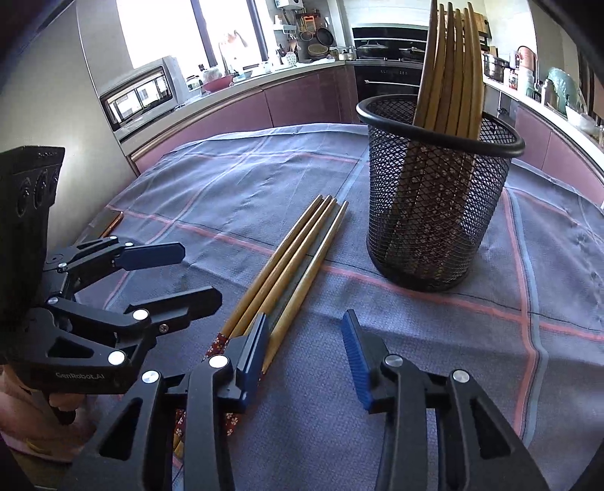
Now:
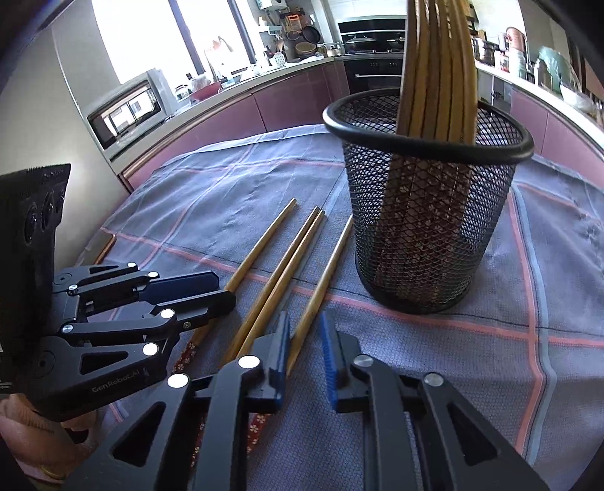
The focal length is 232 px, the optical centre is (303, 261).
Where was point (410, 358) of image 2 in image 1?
[417, 328]
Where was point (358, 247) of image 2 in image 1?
[370, 230]
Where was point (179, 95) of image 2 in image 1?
[190, 85]
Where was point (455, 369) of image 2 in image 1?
[458, 339]
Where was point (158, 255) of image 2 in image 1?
[170, 231]
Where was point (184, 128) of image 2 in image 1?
[194, 118]
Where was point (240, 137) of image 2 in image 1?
[251, 129]
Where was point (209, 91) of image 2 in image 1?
[220, 84]
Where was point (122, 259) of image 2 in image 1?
[132, 234]
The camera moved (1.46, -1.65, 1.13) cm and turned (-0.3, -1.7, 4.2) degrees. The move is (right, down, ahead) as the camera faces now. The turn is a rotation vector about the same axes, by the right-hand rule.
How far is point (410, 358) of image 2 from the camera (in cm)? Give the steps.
Same point in image 1: (417, 328)
Lens distortion: too large to triangulate
Estimated depth ≈ 9.7 cm
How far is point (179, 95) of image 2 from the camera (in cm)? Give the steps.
Same point in image 1: (190, 85)
Lens distortion: too large to triangulate
Estimated depth ≈ 99.4 cm
